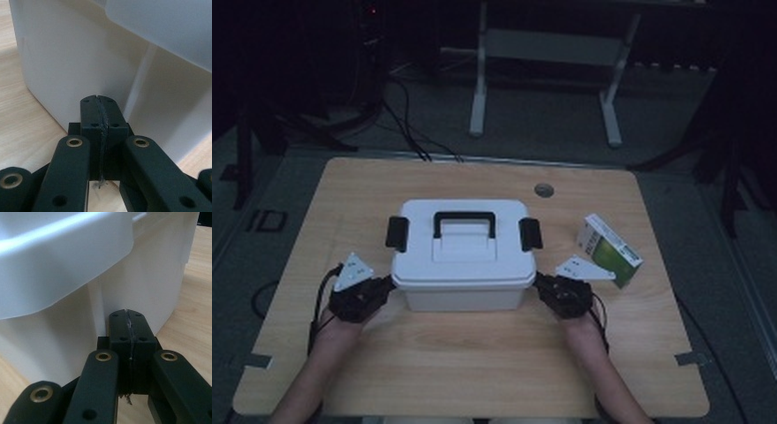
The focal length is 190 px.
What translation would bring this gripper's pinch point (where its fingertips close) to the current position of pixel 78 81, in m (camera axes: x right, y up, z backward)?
(-0.012, 0.022, -0.008)

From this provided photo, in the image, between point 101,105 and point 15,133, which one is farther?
point 15,133

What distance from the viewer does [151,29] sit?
0.068 meters

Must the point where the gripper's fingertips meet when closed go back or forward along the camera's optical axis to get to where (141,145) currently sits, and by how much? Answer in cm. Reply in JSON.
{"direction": "back", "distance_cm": 3.7}

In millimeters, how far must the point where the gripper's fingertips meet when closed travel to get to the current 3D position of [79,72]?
28

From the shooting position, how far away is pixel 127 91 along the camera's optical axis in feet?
0.307

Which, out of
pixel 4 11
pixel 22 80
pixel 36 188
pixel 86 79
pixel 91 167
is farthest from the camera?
pixel 4 11

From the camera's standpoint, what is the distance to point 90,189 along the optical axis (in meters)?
0.141

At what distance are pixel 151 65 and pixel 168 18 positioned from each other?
2.1cm

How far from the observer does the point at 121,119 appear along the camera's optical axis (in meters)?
0.085

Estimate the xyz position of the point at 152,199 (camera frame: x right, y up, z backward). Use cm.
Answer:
(1.3, -2.6, -5.6)

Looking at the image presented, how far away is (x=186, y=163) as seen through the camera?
0.576ft

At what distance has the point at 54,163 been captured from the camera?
0.061 m

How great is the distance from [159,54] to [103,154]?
4.6 centimetres

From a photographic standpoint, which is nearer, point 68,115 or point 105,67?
point 105,67

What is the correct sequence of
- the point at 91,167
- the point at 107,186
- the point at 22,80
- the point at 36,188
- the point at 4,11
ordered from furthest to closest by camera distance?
the point at 4,11
the point at 22,80
the point at 107,186
the point at 91,167
the point at 36,188

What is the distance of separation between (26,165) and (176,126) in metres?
0.114

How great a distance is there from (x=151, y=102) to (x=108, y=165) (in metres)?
0.034

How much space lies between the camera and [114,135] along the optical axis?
0.262ft

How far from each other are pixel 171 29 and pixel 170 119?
39 millimetres

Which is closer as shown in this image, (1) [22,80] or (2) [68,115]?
(2) [68,115]

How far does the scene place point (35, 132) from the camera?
0.543 feet

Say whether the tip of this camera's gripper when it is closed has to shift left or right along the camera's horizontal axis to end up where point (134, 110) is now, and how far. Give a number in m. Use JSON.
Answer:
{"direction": "right", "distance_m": 0.020}

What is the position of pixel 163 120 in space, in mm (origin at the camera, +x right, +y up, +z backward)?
(25, -7, -91)

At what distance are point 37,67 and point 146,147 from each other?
0.126m

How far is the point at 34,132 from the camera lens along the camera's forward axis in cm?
16.5

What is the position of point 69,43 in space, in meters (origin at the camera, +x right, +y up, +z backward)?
(-0.021, 0.035, -0.106)
